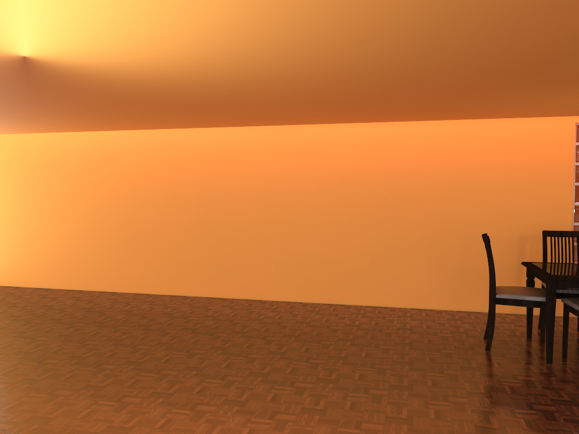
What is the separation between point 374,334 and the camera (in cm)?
389

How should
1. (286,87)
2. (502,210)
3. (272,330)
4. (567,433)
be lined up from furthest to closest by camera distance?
(502,210) → (272,330) → (286,87) → (567,433)

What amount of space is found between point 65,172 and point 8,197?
0.82 metres

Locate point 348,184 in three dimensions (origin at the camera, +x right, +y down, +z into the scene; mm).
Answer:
(573, -319, 4886)

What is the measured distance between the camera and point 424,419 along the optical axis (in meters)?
2.43

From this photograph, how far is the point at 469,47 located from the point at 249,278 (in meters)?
3.53

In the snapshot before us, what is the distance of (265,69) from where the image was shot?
2514mm

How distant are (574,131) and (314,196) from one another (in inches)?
93.6

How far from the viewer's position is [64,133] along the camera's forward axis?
18.4ft

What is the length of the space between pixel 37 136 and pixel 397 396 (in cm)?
494

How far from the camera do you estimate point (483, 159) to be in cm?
458

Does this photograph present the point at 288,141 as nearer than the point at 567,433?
No

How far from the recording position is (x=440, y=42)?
206 centimetres

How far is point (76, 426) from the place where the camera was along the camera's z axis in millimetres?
2353

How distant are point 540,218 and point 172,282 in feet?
12.1

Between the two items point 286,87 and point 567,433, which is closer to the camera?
point 567,433

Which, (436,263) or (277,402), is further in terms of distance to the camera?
(436,263)

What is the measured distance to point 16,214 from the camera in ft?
19.1

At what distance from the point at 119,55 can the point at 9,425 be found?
1797 mm

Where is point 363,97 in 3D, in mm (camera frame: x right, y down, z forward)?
(477, -772, 3229)

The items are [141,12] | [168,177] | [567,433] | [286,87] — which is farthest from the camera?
[168,177]

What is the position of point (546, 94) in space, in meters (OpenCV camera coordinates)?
(1.61, -0.77, 3.14)

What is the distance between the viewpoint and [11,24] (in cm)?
185
